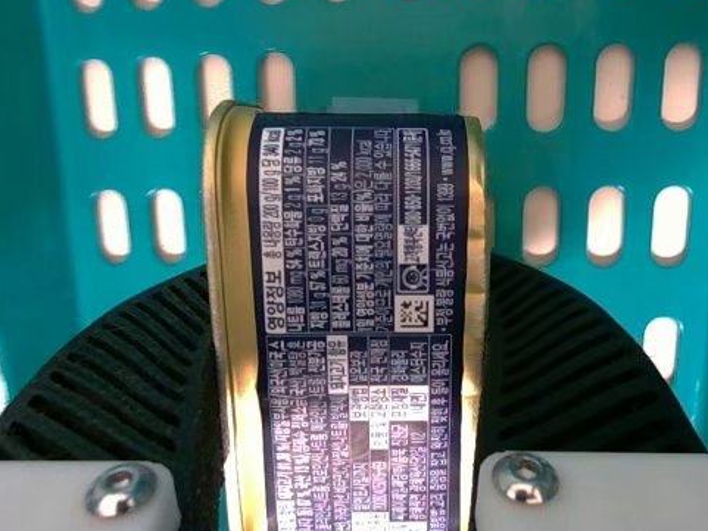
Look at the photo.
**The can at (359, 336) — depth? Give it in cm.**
10.4 centimetres

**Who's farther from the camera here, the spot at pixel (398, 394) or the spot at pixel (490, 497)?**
the spot at pixel (398, 394)

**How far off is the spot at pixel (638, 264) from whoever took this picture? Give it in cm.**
15.6 centimetres

